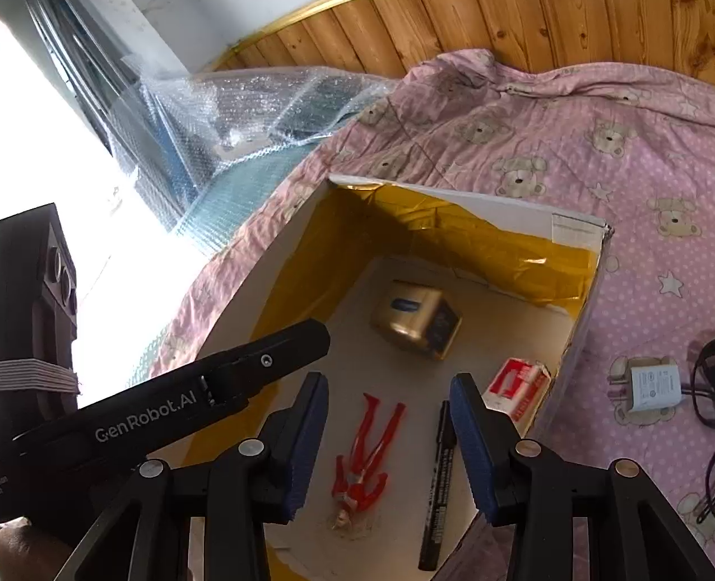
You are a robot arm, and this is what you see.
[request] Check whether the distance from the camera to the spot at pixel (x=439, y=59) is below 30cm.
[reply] No.
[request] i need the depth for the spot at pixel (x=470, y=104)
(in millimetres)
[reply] Looks like 434mm.
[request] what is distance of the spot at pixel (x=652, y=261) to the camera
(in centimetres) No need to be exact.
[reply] Roughly 23cm from the viewpoint.
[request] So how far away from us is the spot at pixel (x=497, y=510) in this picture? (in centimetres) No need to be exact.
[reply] Roughly 6cm from the viewpoint.
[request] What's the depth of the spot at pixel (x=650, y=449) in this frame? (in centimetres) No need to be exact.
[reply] 16cm, roughly.
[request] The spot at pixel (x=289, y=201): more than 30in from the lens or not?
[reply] No.
